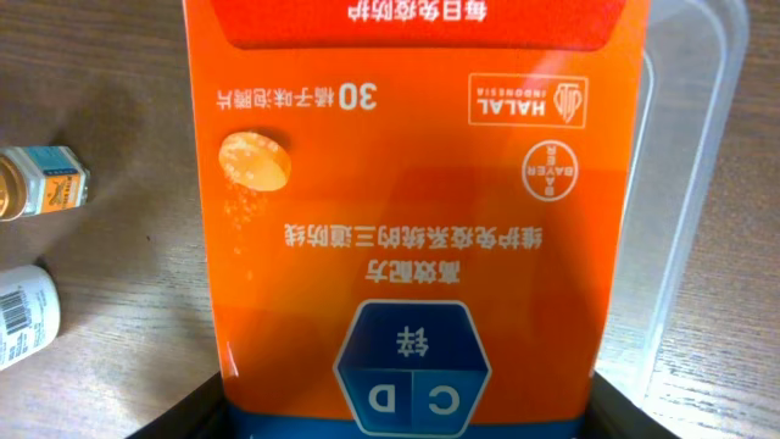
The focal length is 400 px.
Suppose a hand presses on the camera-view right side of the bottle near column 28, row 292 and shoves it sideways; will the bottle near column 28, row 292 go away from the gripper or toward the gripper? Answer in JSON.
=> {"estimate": "away from the gripper"}
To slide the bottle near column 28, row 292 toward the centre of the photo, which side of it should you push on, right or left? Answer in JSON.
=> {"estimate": "left"}
